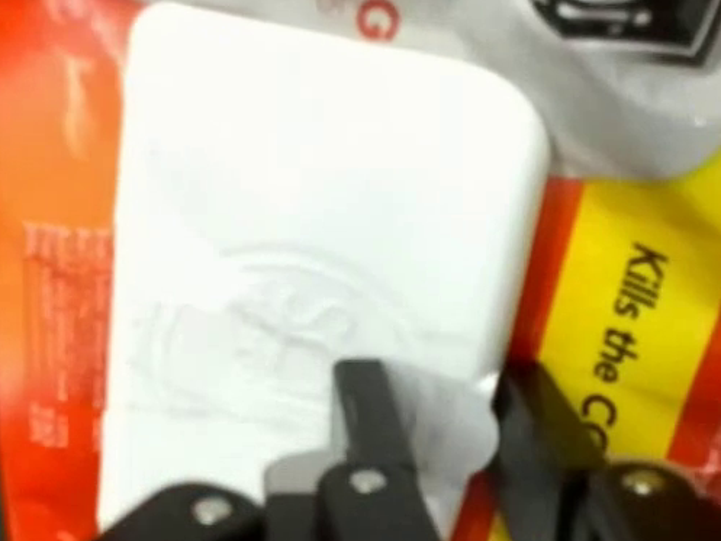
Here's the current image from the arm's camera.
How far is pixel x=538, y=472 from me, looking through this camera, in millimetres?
148 millimetres
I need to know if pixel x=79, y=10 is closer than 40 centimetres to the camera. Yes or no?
Yes
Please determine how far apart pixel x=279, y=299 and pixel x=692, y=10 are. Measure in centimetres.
7.3 centimetres
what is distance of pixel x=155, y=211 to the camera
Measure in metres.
0.171 metres
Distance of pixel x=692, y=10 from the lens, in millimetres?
148 millimetres
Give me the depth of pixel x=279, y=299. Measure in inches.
6.8 inches
